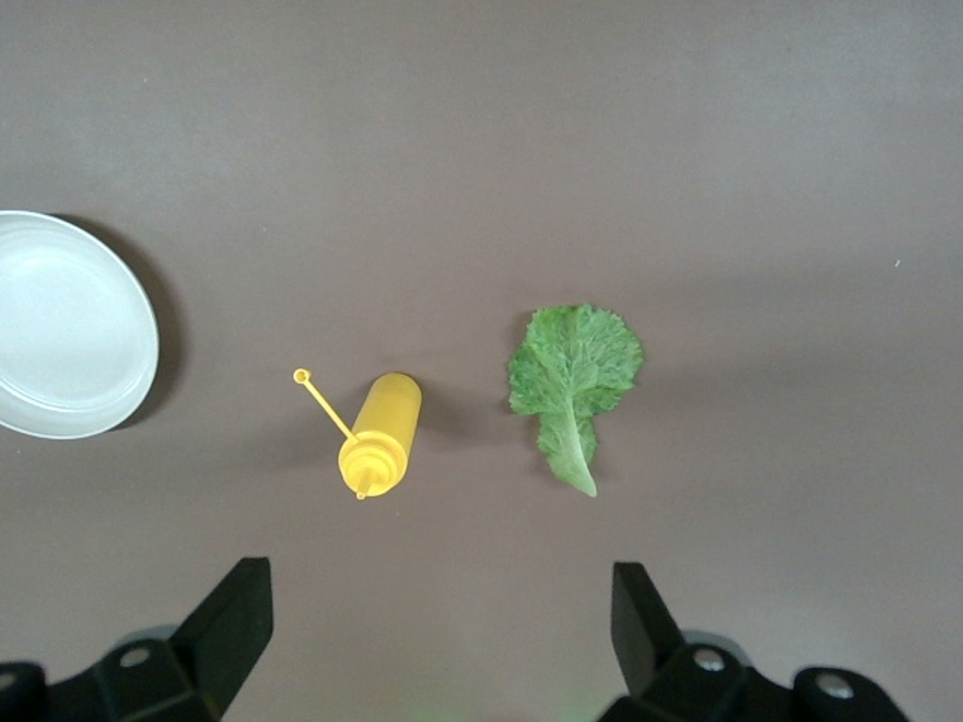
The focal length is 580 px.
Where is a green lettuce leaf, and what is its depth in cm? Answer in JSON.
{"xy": [577, 361], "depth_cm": 51.0}
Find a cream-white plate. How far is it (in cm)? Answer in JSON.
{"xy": [78, 324], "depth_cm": 50.7}
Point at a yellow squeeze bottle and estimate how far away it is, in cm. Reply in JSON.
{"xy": [372, 459], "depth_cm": 39.0}
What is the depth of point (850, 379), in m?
0.542
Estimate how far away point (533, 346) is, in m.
0.504
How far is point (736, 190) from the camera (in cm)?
49.2
